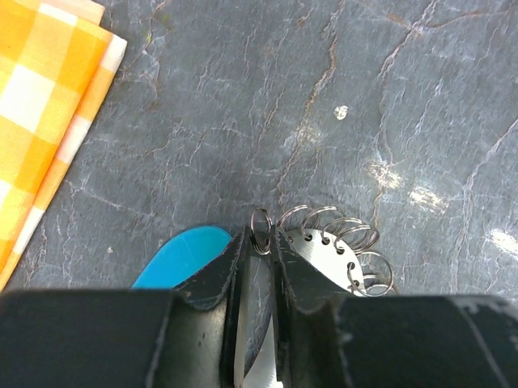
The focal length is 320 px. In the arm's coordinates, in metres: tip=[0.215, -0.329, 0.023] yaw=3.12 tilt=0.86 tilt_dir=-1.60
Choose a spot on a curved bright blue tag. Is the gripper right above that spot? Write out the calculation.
Curved bright blue tag: at (189, 250)
Going straight down, the gripper lands at: (260, 231)
Gap right in the image ≈ -0.034 m
Gap up in the image ≈ -0.009 m
Image right, in the arm's axes = (cos(yaw), sin(yaw)) = (cos(3.12), sin(3.12)) = (-1.000, 0.022)
Image up, in the arm's axes = (-sin(yaw), cos(yaw)) = (-0.022, -1.000)
Move = gap right × image right + gap up × image up = -0.034 × (-1.000, 0.022) + (-0.009) × (-0.022, -1.000) = (0.034, 0.008) m
New position = tip + move = (0.215, -0.329) + (0.034, 0.008) = (0.249, -0.321) m
Length of the move = √(0.034² + 0.008²) = 0.035 m
Lined up (within 0.02 m)? 0.035 ≥ 0.02, so no
